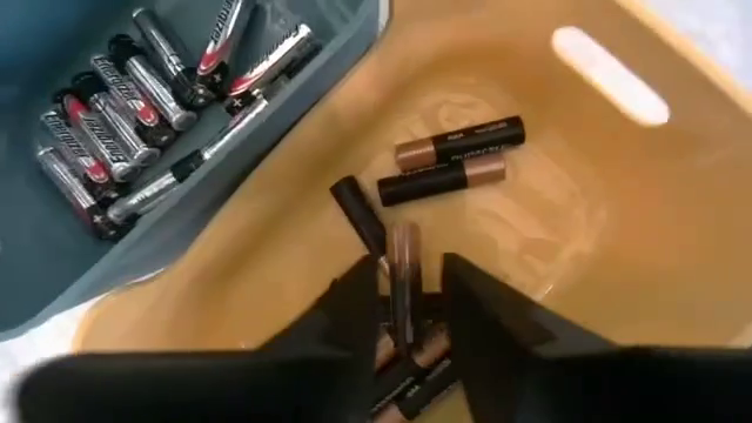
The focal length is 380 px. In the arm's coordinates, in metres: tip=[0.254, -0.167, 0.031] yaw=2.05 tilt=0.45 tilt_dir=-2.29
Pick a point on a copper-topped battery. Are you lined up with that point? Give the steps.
Copper-topped battery: pixel (403, 276)
Going straight down, the gripper lands at: (416, 267)
Error right in the picture: about -0.004 m
Error up in the picture: about -0.004 m
Picture right, in the arm's axes = (cos(yaw), sin(yaw)) = (cos(2.05), sin(2.05)) = (-0.461, 0.887)
Picture up, in the arm's axes = (-sin(yaw), cos(yaw)) = (-0.887, -0.461)
Move = error right * picture right + error up * picture up = -0.004 * (-0.461, 0.887) + (-0.004) * (-0.887, -0.461) = (0.005, -0.002) m
Goal = tip + move = (0.254, -0.167) + (0.005, -0.002) = (0.259, -0.169) m
Distance to move = sqrt(0.005^2 + (-0.002)^2) = 0.005 m
Lined up (within 0.02 m)? 0.005 < 0.02, so yes
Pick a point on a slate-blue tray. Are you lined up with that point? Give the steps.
Slate-blue tray: pixel (176, 235)
Going straight down, the gripper lands at: (416, 267)
Error right in the picture: about -0.062 m
Error up in the picture: about 0.011 m
Picture right, in the arm's axes = (cos(yaw), sin(yaw)) = (cos(2.05), sin(2.05)) = (-0.461, 0.887)
Picture up, in the arm's axes = (-sin(yaw), cos(yaw)) = (-0.887, -0.461)
Move = error right * picture right + error up * picture up = -0.062 * (-0.461, 0.887) + 0.011 * (-0.887, -0.461) = (0.019, -0.060) m
Goal = tip + move = (0.254, -0.167) + (0.019, -0.060) = (0.273, -0.227) m
Distance to move = sqrt(0.019^2 + (-0.060)^2) = 0.063 m
Lined up (within 0.02 m)? 0.063 >= 0.02, so no
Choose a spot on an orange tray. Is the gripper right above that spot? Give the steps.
Orange tray: pixel (611, 223)
Going straight down, the gripper lands at: (416, 267)
Error right in the picture: about 0.063 m
Error up in the picture: about 0.015 m
Picture right, in the arm's axes = (cos(yaw), sin(yaw)) = (cos(2.05), sin(2.05)) = (-0.461, 0.887)
Picture up, in the arm's axes = (-sin(yaw), cos(yaw)) = (-0.887, -0.461)
Move = error right * picture right + error up * picture up = 0.063 * (-0.461, 0.887) + 0.015 * (-0.887, -0.461) = (-0.042, 0.049) m
Goal = tip + move = (0.254, -0.167) + (-0.042, 0.049) = (0.212, -0.118) m
Distance to move = sqrt((-0.042)^2 + 0.049^2) = 0.065 m
Lined up (within 0.02 m)? 0.065 >= 0.02, so no
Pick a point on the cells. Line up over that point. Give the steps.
Cells: pixel (452, 153)
Going straight down, the gripper lands at: (416, 267)
Error right in the picture: about 0.012 m
Error up in the picture: about 0.039 m
Picture right, in the arm's axes = (cos(yaw), sin(yaw)) = (cos(2.05), sin(2.05)) = (-0.461, 0.887)
Picture up, in the arm's axes = (-sin(yaw), cos(yaw)) = (-0.887, -0.461)
Move = error right * picture right + error up * picture up = 0.012 * (-0.461, 0.887) + 0.039 * (-0.887, -0.461) = (-0.040, -0.007) m
Goal = tip + move = (0.254, -0.167) + (-0.040, -0.007) = (0.214, -0.174) m
Distance to move = sqrt((-0.040)^2 + (-0.007)^2) = 0.041 m
Lined up before moving (within 0.02 m)? 0.041 >= 0.02, so no
